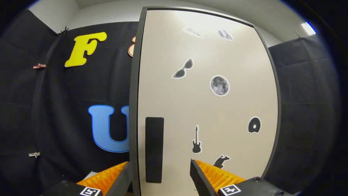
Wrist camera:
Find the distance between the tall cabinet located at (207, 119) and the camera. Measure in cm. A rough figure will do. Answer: Roughly 23cm from the viewpoint.
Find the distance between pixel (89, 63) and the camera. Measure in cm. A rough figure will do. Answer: Roughly 67cm from the viewpoint.
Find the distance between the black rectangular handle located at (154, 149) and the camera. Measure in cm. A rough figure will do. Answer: Roughly 21cm from the viewpoint.
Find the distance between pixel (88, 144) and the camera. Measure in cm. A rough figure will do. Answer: Roughly 59cm from the viewpoint.
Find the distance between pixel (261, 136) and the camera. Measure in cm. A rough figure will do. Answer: Roughly 24cm from the viewpoint.
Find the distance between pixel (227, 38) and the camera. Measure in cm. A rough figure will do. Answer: Roughly 26cm from the viewpoint.
